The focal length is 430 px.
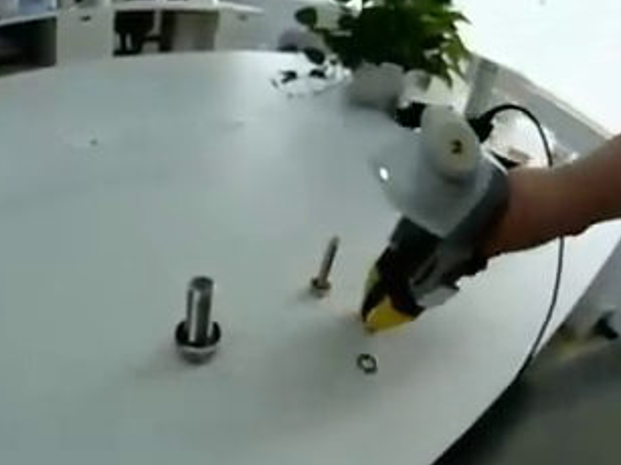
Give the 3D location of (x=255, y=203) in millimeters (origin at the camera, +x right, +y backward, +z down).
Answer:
(-65, -517, -36)

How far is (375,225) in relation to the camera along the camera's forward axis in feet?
1.787

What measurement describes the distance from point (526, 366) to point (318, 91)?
2.719ft

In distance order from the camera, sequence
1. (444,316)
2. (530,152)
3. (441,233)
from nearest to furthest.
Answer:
(441,233) → (444,316) → (530,152)

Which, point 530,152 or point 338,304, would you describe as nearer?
point 338,304

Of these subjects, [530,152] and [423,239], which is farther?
[530,152]

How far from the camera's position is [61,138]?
577 mm

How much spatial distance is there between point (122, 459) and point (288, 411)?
4.89 inches

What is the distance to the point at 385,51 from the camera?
3.115ft

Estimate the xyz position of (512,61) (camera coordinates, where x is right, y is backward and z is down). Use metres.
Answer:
(1.315, -2.399, -1.155)

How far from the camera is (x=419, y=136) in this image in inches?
10.14

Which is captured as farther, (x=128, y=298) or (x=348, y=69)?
(x=348, y=69)

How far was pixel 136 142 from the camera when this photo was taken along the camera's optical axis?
0.597 meters

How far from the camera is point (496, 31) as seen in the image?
240.1 centimetres

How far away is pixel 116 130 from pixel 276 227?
0.342 metres

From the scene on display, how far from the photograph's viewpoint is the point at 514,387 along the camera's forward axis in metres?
0.380

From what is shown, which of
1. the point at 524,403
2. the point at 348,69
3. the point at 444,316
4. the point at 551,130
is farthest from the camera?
the point at 551,130

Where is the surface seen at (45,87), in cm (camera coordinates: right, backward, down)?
(-55.6, -78.3, -35.6)

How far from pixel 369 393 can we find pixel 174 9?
3.451m

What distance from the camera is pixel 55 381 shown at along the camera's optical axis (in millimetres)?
256

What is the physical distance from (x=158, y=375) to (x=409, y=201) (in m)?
0.215

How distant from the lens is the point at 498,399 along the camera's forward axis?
1.182ft

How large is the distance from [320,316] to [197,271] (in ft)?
0.401
